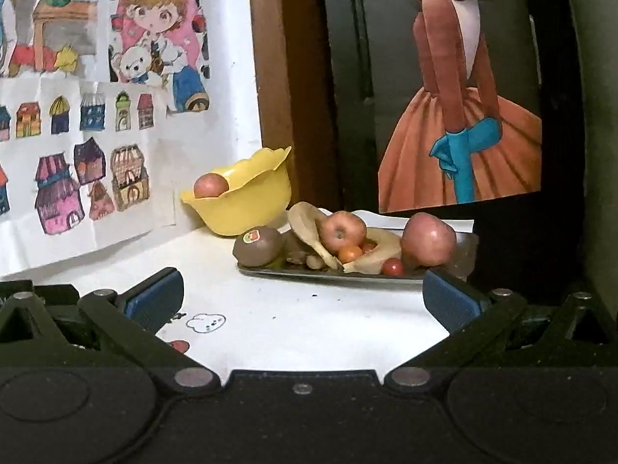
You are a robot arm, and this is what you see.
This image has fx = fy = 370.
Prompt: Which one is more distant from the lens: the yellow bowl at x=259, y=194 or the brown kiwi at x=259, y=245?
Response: That would be the yellow bowl.

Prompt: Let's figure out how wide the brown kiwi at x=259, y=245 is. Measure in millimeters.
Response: Maybe 64 millimeters.

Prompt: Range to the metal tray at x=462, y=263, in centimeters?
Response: It's roughly 39.7 centimeters from the lens.

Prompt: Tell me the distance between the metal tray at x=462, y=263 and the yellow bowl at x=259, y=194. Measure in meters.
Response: 0.333 meters

